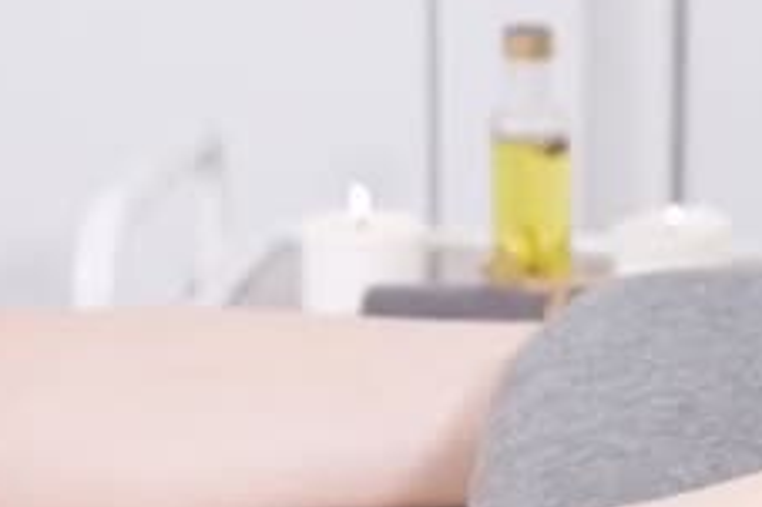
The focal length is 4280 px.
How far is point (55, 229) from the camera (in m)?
3.091
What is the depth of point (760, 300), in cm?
186.2
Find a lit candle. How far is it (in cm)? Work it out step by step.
Pixel: (357, 253)
Edges: (303, 283), (417, 219)
Apparent span = sqrt((417 - 303)**2 + (283 - 219)**2) = 131 px
True span ~ 7.5 cm
Distance from the camera = focal length * true span / apparent span = 4280 * 7.5 / 131 = 245.0 cm
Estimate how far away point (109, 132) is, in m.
3.050
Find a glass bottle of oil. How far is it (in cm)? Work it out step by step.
Pixel: (532, 166)
Edges: (528, 25), (532, 280)
Apparent span = sqrt((532 - 528)**2 + (280 - 25)**2) = 255 px
True span ~ 14.7 cm
Distance from the camera = focal length * true span / apparent span = 4280 * 14.7 / 255 = 246.7 cm
